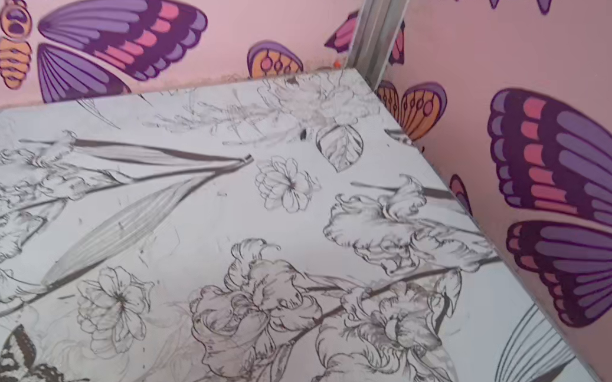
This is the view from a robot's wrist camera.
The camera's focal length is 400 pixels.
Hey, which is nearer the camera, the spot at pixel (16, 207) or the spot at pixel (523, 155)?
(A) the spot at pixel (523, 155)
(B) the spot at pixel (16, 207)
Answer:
(B)
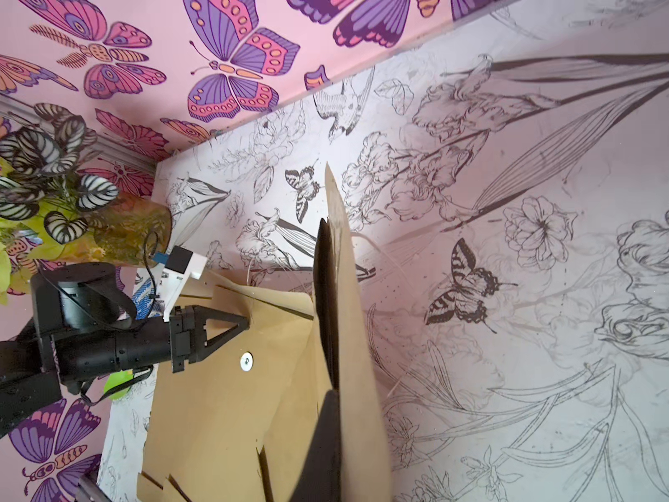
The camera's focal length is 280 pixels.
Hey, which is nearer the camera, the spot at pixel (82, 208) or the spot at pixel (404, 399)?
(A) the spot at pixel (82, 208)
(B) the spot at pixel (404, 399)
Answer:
(B)
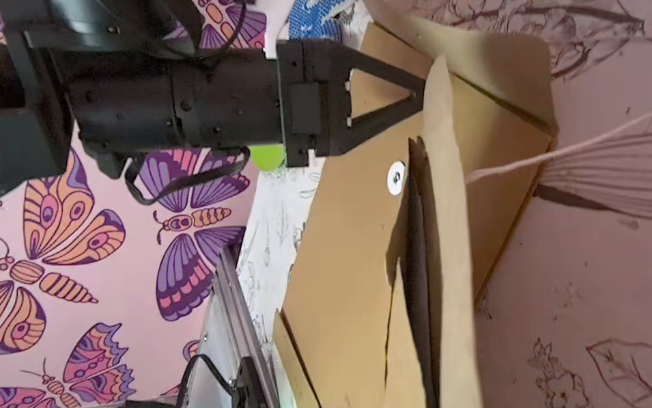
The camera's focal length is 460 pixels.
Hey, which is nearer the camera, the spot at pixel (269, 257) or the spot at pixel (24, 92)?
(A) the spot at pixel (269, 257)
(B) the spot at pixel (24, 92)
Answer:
(B)
